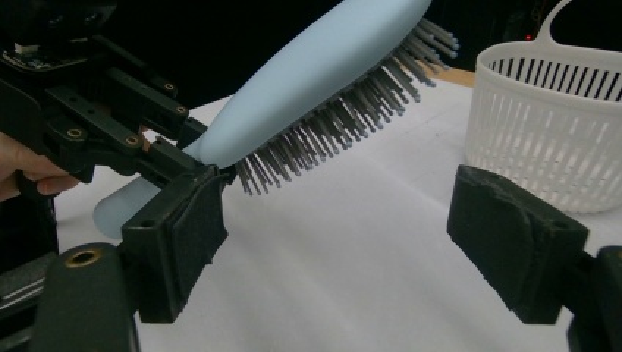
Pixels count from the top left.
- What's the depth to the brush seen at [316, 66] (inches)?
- ~4.9 inches
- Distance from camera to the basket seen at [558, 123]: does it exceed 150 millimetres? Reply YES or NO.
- YES
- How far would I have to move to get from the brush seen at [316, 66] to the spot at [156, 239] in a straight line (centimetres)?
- ~8.8 centimetres
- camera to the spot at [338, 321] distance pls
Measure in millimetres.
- ~193 millimetres
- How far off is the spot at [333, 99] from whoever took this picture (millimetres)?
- ~137 millimetres
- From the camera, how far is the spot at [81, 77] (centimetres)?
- ~16.4 centimetres
